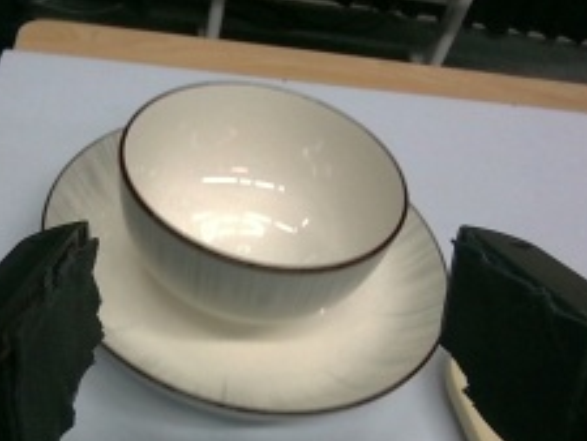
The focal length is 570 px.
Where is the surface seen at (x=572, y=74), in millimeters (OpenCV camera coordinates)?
(1065, -561, 2365)

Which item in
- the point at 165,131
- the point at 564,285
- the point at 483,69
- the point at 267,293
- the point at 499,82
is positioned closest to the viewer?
the point at 564,285

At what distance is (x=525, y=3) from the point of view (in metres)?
2.38

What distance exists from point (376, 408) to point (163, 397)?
0.09 metres

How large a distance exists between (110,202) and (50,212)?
41mm

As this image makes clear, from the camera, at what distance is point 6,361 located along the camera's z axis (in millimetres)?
64

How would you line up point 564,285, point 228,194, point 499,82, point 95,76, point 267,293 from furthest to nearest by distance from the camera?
point 499,82, point 95,76, point 228,194, point 267,293, point 564,285

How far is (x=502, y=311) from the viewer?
91mm

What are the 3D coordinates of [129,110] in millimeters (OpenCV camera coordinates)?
(-105, -70, 353)

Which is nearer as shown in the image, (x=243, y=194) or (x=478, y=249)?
(x=478, y=249)

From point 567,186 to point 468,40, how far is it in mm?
2120

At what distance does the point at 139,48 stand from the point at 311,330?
305mm

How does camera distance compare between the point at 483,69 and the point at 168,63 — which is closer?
the point at 168,63

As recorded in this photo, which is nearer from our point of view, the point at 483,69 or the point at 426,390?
the point at 426,390

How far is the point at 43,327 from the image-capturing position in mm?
73

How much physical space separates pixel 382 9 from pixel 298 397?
225.7 centimetres

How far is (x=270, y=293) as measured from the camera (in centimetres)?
19.1

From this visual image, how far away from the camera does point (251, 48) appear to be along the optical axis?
0.50 metres

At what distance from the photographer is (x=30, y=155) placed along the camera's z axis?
0.974ft

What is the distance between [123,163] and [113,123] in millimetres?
152

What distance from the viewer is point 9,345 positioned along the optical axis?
0.210ft

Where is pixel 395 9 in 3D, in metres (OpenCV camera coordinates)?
(0.380, -0.809, 2.277)

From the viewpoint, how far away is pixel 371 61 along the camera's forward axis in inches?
21.37
